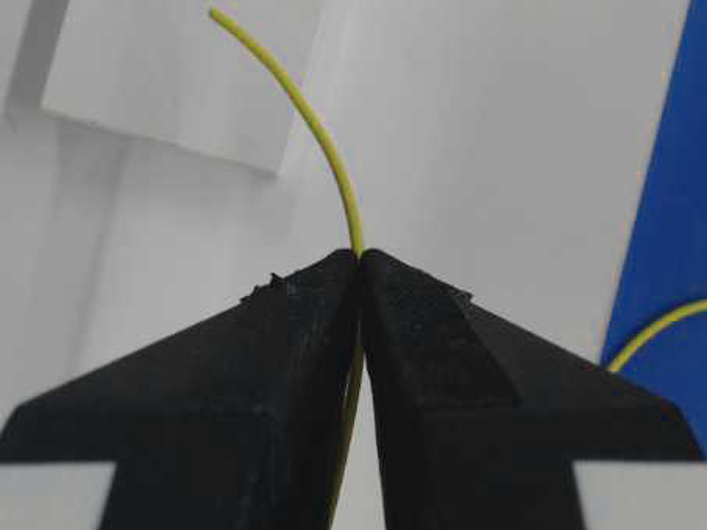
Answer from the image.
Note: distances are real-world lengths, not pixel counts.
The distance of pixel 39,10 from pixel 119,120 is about 4cm.
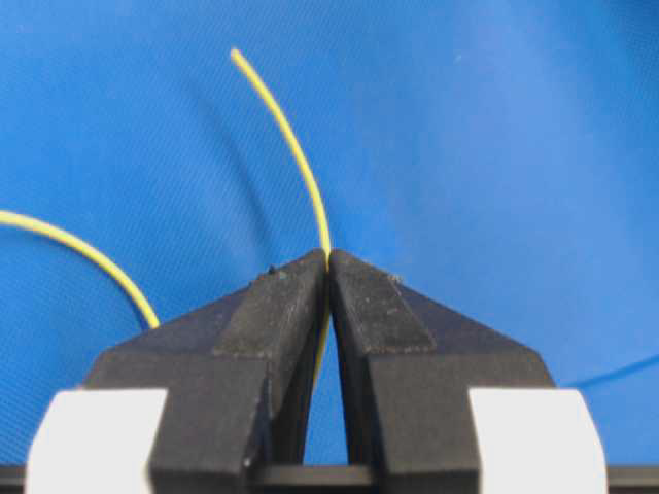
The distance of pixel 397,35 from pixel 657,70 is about 10cm.
